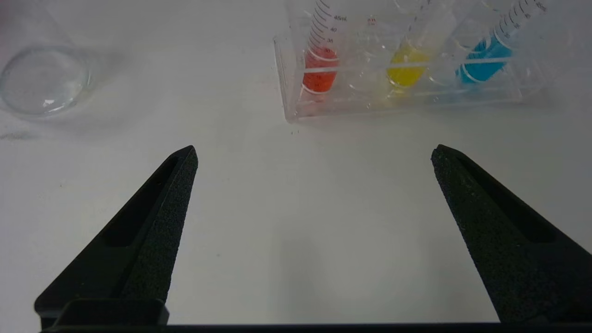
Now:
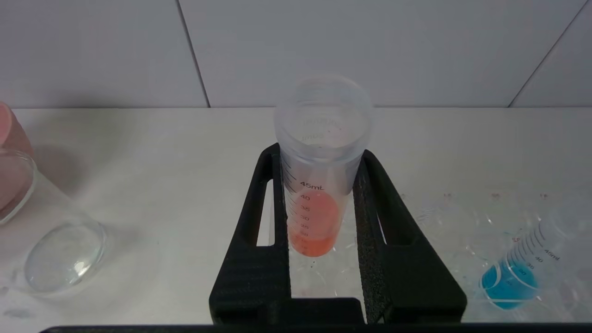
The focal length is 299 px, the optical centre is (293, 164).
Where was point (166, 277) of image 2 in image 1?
[170, 92]
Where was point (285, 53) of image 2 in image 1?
out of view
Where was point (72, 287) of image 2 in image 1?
[68, 109]
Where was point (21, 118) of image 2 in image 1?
out of view
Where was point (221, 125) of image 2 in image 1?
out of view
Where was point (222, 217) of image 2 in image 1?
[214, 34]
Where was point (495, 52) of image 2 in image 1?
out of view
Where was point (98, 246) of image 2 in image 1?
[81, 70]
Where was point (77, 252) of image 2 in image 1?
[58, 77]
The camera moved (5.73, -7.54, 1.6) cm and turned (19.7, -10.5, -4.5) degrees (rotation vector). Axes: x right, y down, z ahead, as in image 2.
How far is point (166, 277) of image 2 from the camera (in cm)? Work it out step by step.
Same point in image 1: (170, 92)
Lens distortion: small
Without the rotation = (170, 92) rotated by (-19.7, 10.5, 4.5) degrees = (234, 191)
Disparity in y = 191 - 277 = -86 px
Pixels from centre = 191 - 164 = 27 px
Depth = (focal length · move down - pixels from centre · move ahead) / disparity = (299 · (-7.54) - 27 · 1.6) / (-86) = (-2254.46 - 43.2) / (-86) = -2297.66 / (-86) = 26.7 cm
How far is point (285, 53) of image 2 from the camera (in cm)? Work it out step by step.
Same point in image 1: out of view, so can't triangulate
Depth ≈ 33.3 cm
